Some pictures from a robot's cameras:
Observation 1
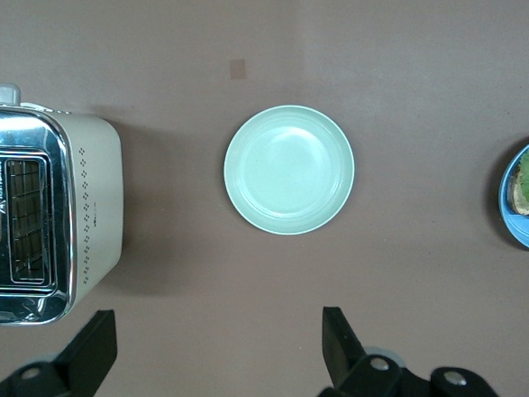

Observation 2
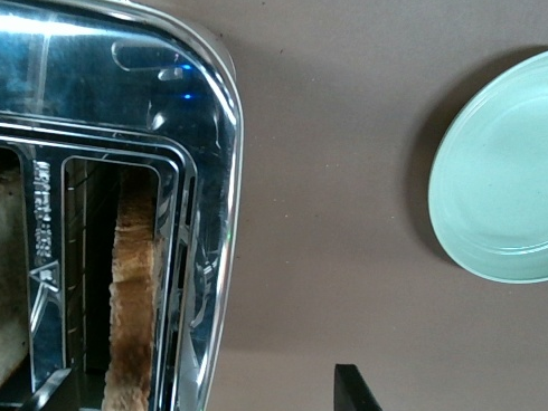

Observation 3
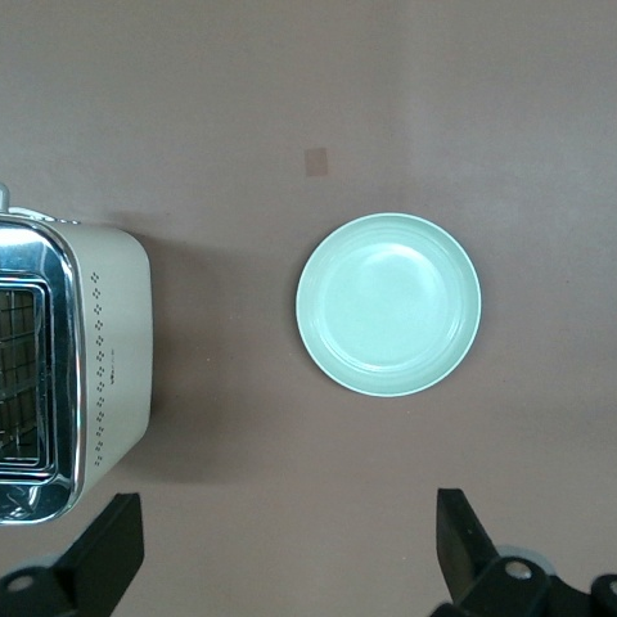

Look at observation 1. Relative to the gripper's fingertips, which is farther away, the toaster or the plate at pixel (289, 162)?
The plate.

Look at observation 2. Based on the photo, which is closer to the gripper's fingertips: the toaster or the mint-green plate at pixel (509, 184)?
The toaster.

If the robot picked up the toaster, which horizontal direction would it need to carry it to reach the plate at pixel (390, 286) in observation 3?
Right.

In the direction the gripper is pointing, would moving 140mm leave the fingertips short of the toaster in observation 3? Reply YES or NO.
YES.

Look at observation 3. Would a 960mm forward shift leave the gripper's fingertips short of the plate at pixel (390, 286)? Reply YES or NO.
NO.

